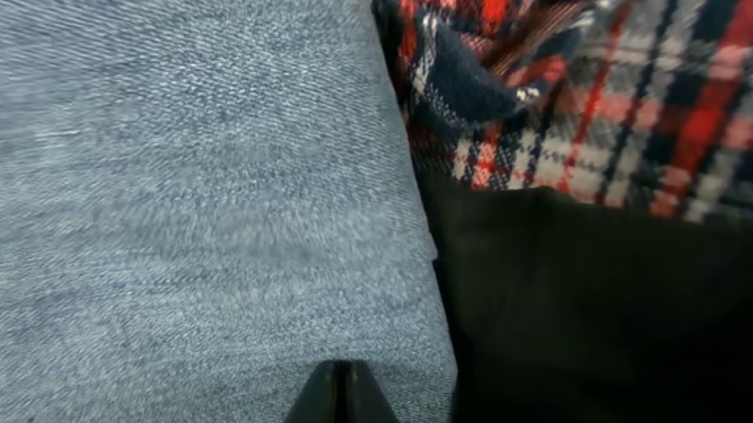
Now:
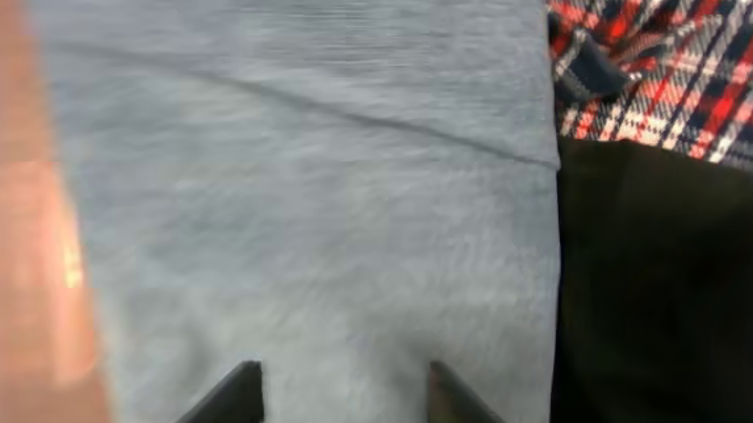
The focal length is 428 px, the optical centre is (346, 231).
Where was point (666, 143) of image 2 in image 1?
[613, 189]
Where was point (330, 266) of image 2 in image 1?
out of view
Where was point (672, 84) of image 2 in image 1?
[610, 90]
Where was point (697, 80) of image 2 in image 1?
[650, 80]
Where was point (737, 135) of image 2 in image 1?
[731, 170]
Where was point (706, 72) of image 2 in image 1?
[664, 64]
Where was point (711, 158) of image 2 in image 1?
[690, 210]
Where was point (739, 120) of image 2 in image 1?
[731, 142]
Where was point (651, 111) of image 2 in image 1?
[581, 135]
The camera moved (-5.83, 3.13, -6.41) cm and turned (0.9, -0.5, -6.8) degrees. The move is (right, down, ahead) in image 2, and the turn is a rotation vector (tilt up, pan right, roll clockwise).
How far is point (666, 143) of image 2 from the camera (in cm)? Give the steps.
Match in image 1: (613, 189)
Lens distortion: small
Without the rotation = (613, 189) rotated by (-0.9, 0.5, 6.8) degrees = (621, 228)
Shift in y = 228 - 143 = 85 px
Pixels from centre = 228 - 231 = -3 px
Depth = (focal length · move down - pixels from centre · move ahead) / shift = (428 · 3.13 - (-3) · (-6.41)) / 85 = (1339.64 - 19.23) / 85 = 1320.41 / 85 = 15.5 cm
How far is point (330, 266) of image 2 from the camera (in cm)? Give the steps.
Match in image 1: out of view, so can't triangulate
Depth by eye ≈ 15.0 cm
